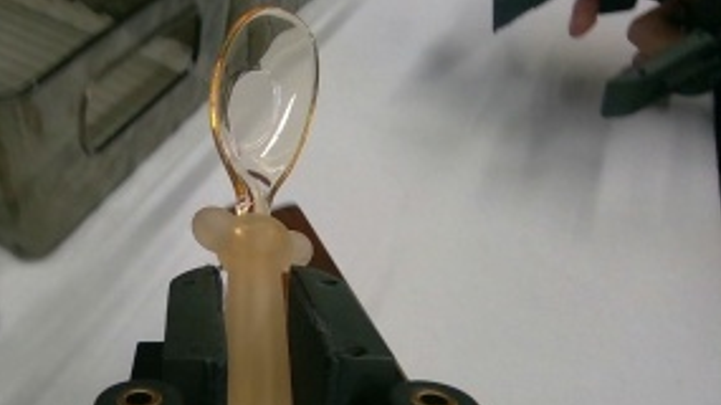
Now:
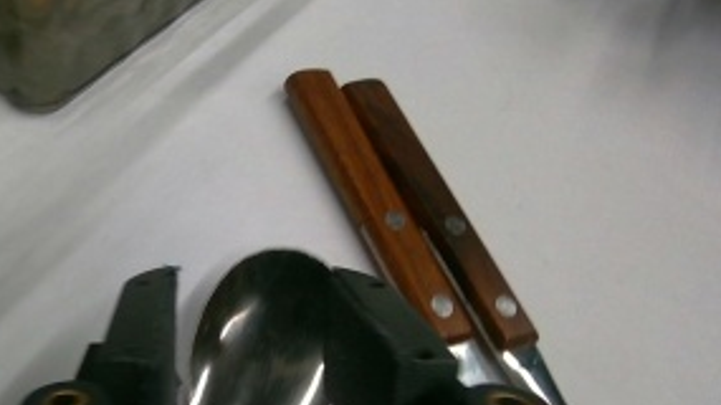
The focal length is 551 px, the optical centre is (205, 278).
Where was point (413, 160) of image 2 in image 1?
[323, 268]
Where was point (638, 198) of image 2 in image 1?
[513, 273]
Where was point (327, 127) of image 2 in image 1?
hidden
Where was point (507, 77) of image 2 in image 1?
[405, 183]
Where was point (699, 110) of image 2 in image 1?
[564, 192]
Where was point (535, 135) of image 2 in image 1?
[428, 230]
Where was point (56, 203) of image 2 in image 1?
[54, 329]
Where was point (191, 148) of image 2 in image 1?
[153, 274]
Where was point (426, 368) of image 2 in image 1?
on the gripper
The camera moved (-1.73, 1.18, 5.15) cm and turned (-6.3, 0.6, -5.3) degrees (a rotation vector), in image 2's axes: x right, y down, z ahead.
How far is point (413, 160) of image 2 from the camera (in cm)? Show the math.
Match in image 1: (323, 268)
Lens distortion: small
Corrected for the turn = (323, 268) rotated by (6.3, -0.6, 5.3) degrees = (321, 218)
Disparity in x = 321 - 413 = -92 px
Pixels from centre = 321 - 205 = 116 px
Depth = (focal length * move right - pixels from centre * move ahead) / disparity = (551 * (-1.73) - 116 * 5.15) / (-92) = (-953.23 - 597.4) / (-92) = -1550.63 / (-92) = 16.9 cm
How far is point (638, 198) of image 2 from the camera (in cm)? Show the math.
Match in image 1: (513, 273)
Lens distortion: small
Corrected for the turn = (513, 273) rotated by (6.3, -0.6, 5.3) degrees = (509, 241)
Disparity in x = 509 - 638 = -129 px
Pixels from centre = 509 - 205 = 304 px
Depth = (focal length * move right - pixels from centre * move ahead) / disparity = (551 * (-1.73) - 304 * 5.15) / (-129) = (-953.23 - 1565.6) / (-129) = -2518.83 / (-129) = 19.5 cm
